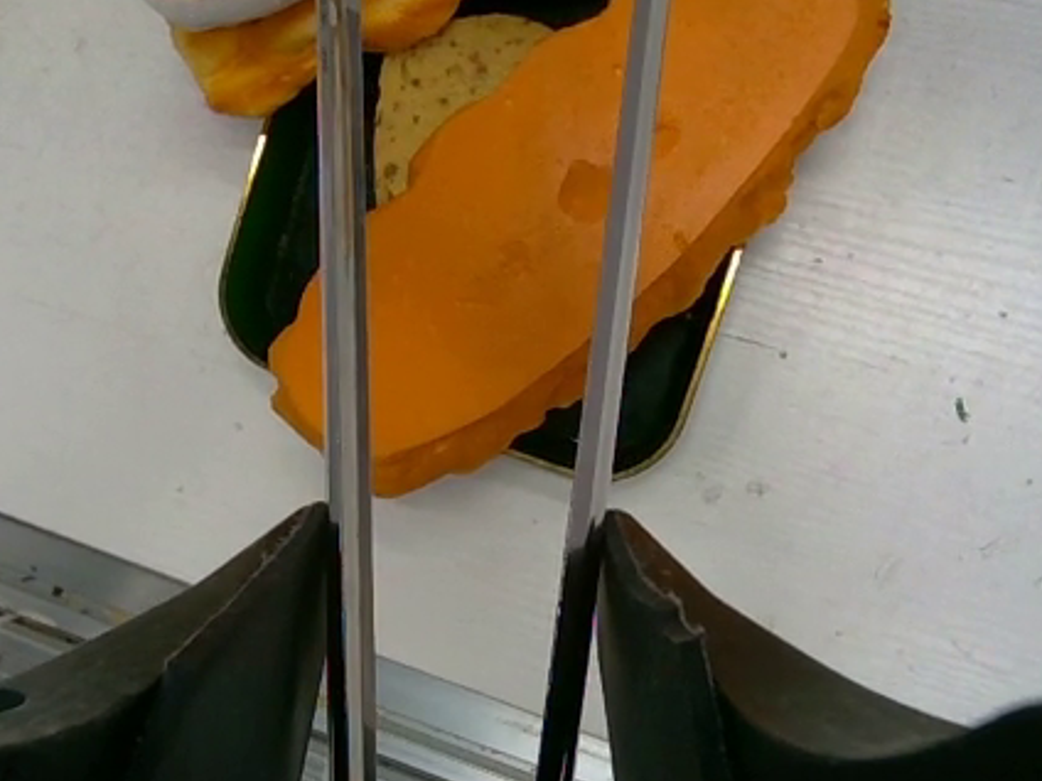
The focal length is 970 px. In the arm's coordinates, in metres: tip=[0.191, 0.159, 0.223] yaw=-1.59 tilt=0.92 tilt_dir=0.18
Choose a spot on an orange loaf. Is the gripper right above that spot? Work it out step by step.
Orange loaf: at (485, 256)
Going straight down, the gripper lands at: (627, 478)
Gap right in the image ≈ -0.038 m
Gap up in the image ≈ 0.069 m
Image right, in the arm's axes = (cos(yaw), sin(yaw)) = (cos(-1.59), sin(-1.59)) = (-0.019, -1.000)
Image up, in the arm's axes = (-sin(yaw), cos(yaw)) = (1.000, -0.019)
Move = gap right * image right + gap up * image up = -0.038 * (-0.019, -1.000) + 0.069 * (1.000, -0.019) = (0.070, 0.037) m
Target = tip + move = (0.191, 0.159) + (0.070, 0.037) = (0.261, 0.196) m
Distance to move = sqrt(0.070^2 + 0.037^2) = 0.079 m
Lined up (within 0.02 m)? 0.079 >= 0.02, so no
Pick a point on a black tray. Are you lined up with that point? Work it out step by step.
Black tray: at (271, 261)
Going straight down, the gripper lands at: (627, 478)
Gap right in the image ≈ -0.142 m
Gap up in the image ≈ 0.081 m
Image right, in the arm's axes = (cos(yaw), sin(yaw)) = (cos(-1.59), sin(-1.59)) = (-0.019, -1.000)
Image up, in the arm's axes = (-sin(yaw), cos(yaw)) = (1.000, -0.019)
Move = gap right * image right + gap up * image up = -0.142 * (-0.019, -1.000) + 0.081 * (1.000, -0.019) = (0.084, 0.140) m
Target = tip + move = (0.191, 0.159) + (0.084, 0.140) = (0.275, 0.299) m
Distance to move = sqrt(0.084^2 + 0.140^2) = 0.163 m
Lined up (within 0.02 m)? 0.163 >= 0.02, so no
